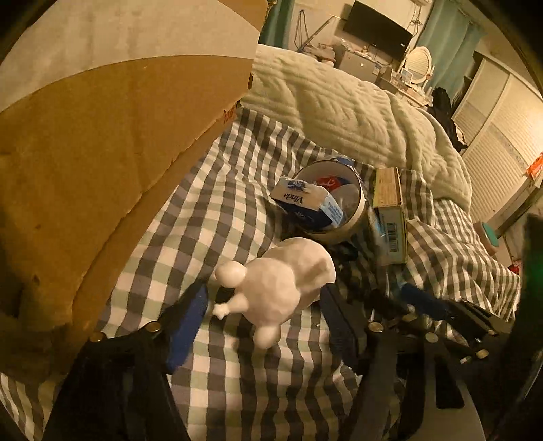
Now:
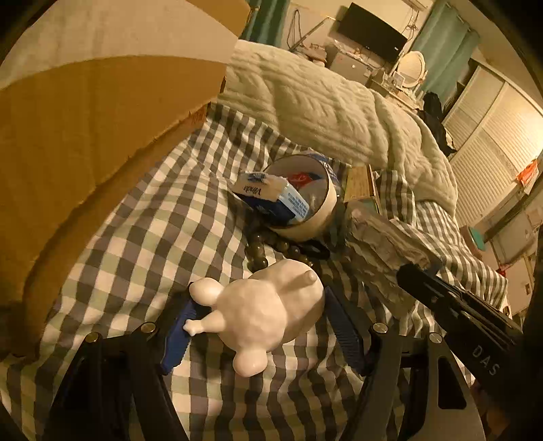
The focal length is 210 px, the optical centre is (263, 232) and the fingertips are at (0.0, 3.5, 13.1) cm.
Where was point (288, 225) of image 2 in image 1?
[324, 230]
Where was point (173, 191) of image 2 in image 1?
[215, 199]
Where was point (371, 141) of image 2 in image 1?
[390, 142]
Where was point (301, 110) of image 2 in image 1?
[325, 113]
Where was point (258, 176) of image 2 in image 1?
[298, 184]
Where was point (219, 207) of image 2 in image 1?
[258, 214]
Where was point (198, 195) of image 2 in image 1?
[238, 203]
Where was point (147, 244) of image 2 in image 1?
[197, 253]
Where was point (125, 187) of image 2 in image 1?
[164, 193]
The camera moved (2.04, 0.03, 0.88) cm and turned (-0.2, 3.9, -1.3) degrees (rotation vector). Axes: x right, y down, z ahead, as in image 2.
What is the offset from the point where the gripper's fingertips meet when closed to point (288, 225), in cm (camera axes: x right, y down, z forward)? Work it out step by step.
Match in image 1: (324, 230)
Lens distortion: too large to triangulate
Depth by eye ≈ 16.9 cm
Right of the camera = (x - centre x) · depth / focal length = (288 - 263) · 16.9 / 210 = 2.0 cm
Down from the camera = (y - centre y) · depth / focal length = (225 - 232) · 16.9 / 210 = -0.6 cm
Offset = (right, down, depth) - fingertips = (2.0, -0.6, 16.9) - (0.0, 3.5, 13.1) = (2.0, -4.1, 3.8) cm
Would the fingertips close on that exact spot? no
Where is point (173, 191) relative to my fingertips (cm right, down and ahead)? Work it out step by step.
Match in image 1: (215, 199)
Lens distortion: too large to triangulate
Depth by eye ≈ 14.7 cm
Right of the camera ≈ -6.8 cm
Down from the camera ≈ -3.1 cm
Offset = (right, down, depth) - fingertips = (-6.8, -3.1, 14.7) - (0.0, 3.5, 13.1) = (-6.8, -6.6, 1.6) cm
Would the fingertips close on that exact spot? no
